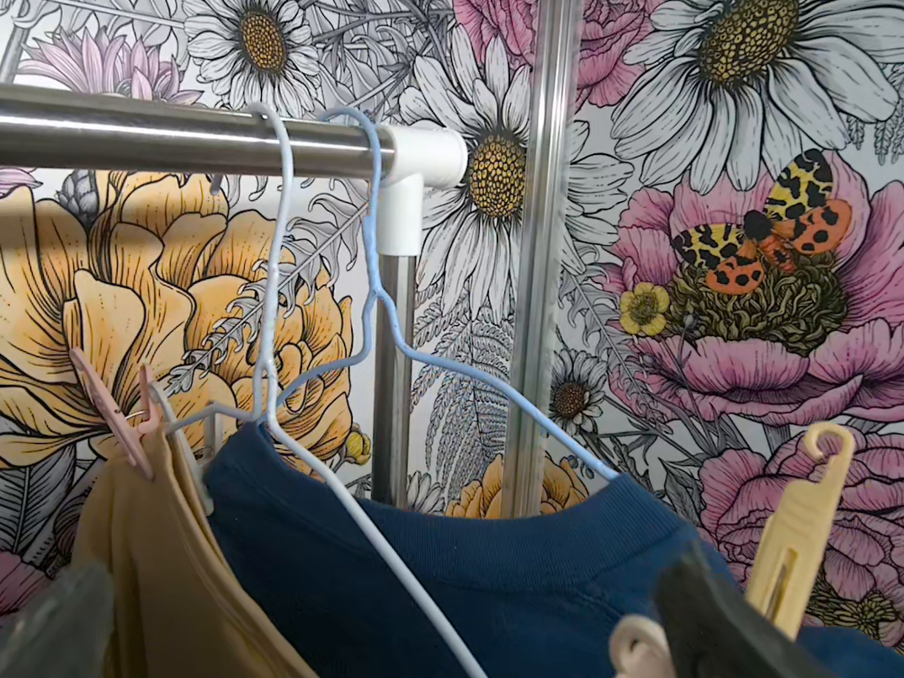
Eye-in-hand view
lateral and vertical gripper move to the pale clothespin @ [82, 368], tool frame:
21.4cm to the left, 14.3cm down
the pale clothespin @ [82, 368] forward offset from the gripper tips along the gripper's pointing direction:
25.9cm
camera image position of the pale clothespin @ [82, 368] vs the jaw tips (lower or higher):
higher
